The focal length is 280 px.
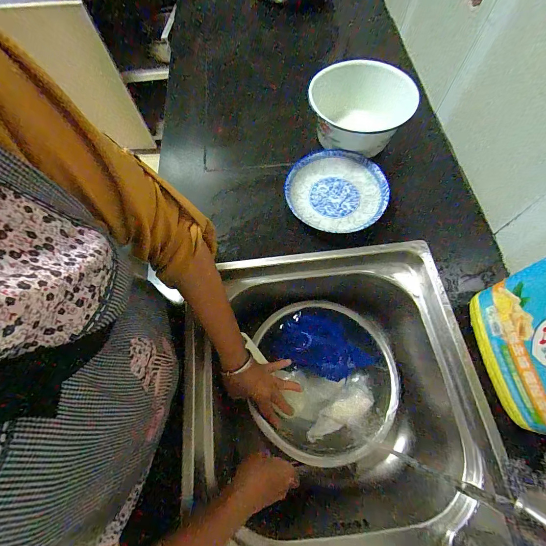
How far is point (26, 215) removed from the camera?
15.0 centimetres

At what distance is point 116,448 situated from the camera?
10.23 inches

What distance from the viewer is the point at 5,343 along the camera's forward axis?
12.0 cm

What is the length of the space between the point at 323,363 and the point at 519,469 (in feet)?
0.903

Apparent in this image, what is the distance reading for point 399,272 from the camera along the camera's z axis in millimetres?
465

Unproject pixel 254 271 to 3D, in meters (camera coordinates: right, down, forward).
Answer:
(-0.031, -0.003, 0.464)

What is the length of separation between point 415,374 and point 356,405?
120 millimetres

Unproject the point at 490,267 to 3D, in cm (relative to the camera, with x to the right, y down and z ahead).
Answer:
(35.6, -0.9, 46.2)

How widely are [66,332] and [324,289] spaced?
0.426 metres

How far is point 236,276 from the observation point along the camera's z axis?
18.25 inches

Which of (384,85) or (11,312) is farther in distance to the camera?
(384,85)

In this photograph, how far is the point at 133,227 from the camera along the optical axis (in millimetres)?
264

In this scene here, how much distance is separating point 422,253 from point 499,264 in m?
0.128

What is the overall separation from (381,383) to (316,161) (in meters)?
0.413

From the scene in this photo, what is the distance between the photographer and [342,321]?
535 millimetres

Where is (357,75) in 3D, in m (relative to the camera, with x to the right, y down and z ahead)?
(0.161, -0.379, 0.542)

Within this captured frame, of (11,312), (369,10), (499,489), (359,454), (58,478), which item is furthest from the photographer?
(369,10)

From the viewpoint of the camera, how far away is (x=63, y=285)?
14.2 centimetres

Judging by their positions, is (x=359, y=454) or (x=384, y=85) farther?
(x=384, y=85)

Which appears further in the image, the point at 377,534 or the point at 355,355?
the point at 355,355

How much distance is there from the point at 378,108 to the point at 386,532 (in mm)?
697

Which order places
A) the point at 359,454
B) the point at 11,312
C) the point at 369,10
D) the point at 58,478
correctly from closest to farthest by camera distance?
1. the point at 11,312
2. the point at 58,478
3. the point at 359,454
4. the point at 369,10

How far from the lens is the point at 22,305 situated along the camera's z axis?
12.3 cm
